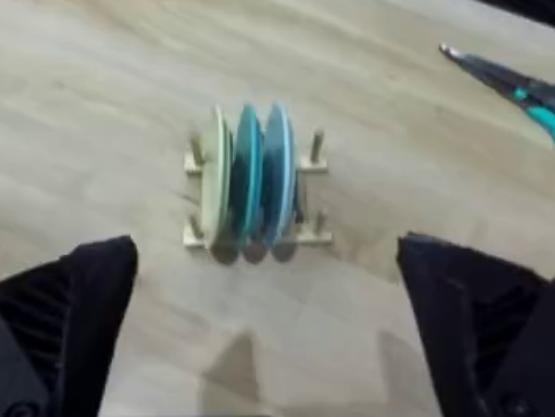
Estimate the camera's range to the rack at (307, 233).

488 mm.

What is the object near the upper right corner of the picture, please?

It looks like a dark hand tool with a metallic tip and teal parts, possibly a pair of pliers or scissors.

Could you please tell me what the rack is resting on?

The rack is resting on a light wooden surface.

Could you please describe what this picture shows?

Three round, plate-like discs in pale yellow, teal and blue stand upright in a small wooden rack on a light wood surface, with dark gripper fingers at the lower corners and a dark tool with teal parts at the upper right.

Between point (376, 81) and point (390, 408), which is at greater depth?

Point (376, 81).

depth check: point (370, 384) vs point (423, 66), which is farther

Point (423, 66).

